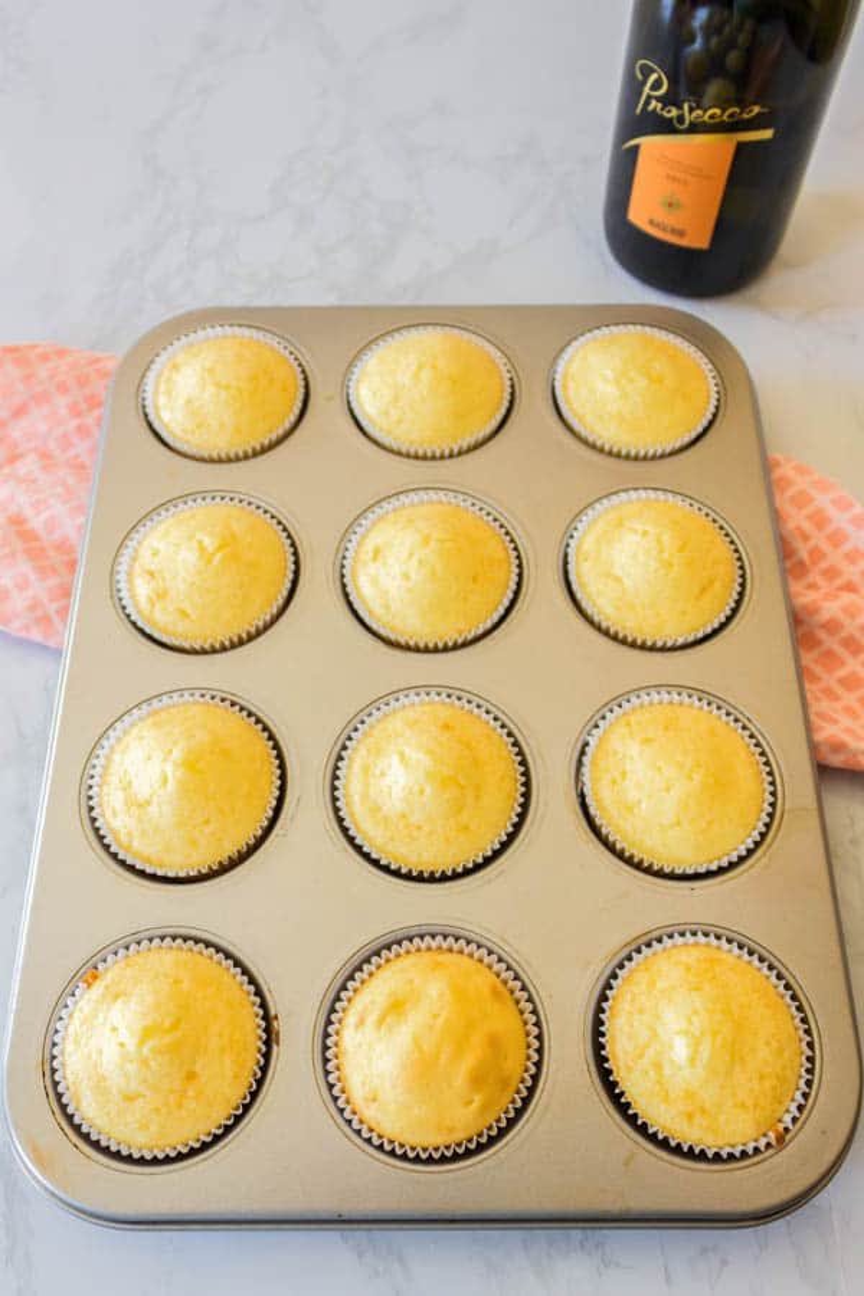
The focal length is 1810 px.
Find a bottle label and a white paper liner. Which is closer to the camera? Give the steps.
Bottle label: pixel (684, 160), depth ~ 68.2 cm
White paper liner: pixel (520, 1090), depth ~ 56.2 cm
Comparison: 56.2 < 68.2
Answer: white paper liner
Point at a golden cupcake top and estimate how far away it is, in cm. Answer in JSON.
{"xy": [704, 1046], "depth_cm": 55.9}
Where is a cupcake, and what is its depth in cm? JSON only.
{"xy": [159, 1047], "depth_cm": 56.0}
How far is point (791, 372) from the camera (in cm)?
75.9
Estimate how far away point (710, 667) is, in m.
0.63
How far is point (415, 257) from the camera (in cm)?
80.8
